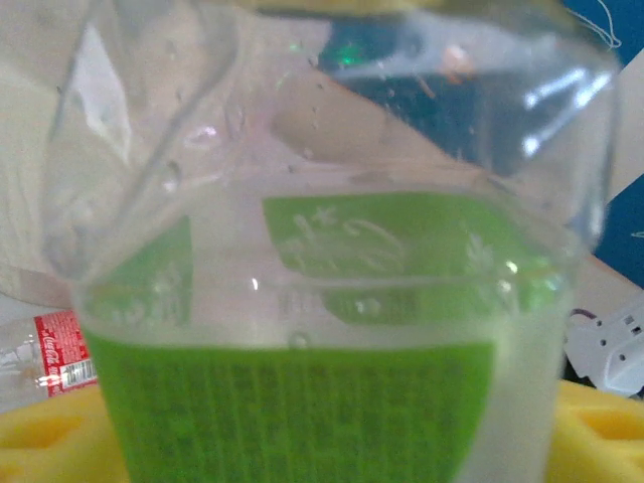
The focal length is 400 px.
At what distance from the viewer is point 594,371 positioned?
35.8 cm

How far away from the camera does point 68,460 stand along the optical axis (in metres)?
0.064

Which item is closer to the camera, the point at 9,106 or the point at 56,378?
the point at 9,106

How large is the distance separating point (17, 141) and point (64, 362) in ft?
0.503

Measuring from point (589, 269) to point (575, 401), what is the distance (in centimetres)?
70.9

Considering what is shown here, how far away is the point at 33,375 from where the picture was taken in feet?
0.885

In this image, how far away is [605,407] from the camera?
0.071m

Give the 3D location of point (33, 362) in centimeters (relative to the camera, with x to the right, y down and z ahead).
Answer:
(-19.9, 8.4, 26.9)

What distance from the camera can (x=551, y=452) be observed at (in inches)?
2.95

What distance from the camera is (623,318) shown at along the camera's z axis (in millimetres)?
348

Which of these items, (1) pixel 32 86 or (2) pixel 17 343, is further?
(2) pixel 17 343

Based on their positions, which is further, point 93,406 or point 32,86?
point 32,86

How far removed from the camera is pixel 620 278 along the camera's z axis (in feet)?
2.122

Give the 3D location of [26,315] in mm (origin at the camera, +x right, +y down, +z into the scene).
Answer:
(-255, 64, 337)

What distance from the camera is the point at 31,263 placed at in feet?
0.991

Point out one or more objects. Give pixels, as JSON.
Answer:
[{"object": "green-labelled bottle", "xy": [303, 404]}]

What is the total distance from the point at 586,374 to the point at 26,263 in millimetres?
488
